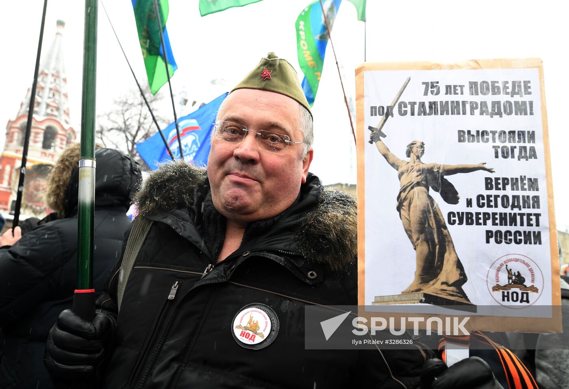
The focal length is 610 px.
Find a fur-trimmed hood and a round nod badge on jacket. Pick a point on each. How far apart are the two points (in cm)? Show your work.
Fur-trimmed hood: pixel (308, 234), depth ~ 92.5 cm
Round nod badge on jacket: pixel (255, 326), depth ~ 86.6 cm
Offset across the image ~ 14.9 cm
Depth offset = 92.5 - 86.6 = 5.9 cm
Total distance = sqrt(offset across the image**2 + depth offset**2) = sqrt(14.9**2 + 5.9**2) = 16.0 cm
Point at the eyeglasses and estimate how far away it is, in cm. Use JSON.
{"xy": [260, 136], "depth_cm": 100.4}
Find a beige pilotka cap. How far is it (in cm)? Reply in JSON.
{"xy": [275, 79], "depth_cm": 105.6}
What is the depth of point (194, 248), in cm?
96.1
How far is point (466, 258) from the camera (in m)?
0.76
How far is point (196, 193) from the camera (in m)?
1.07
